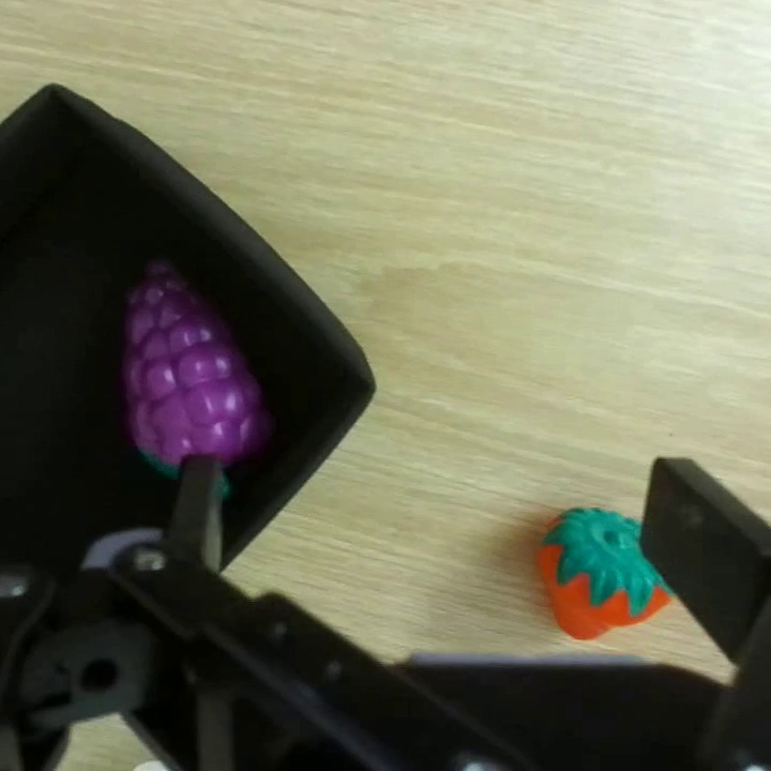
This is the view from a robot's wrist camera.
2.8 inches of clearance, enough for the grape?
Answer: yes
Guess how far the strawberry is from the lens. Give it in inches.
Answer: 10.4 inches
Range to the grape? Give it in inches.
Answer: 10.1 inches
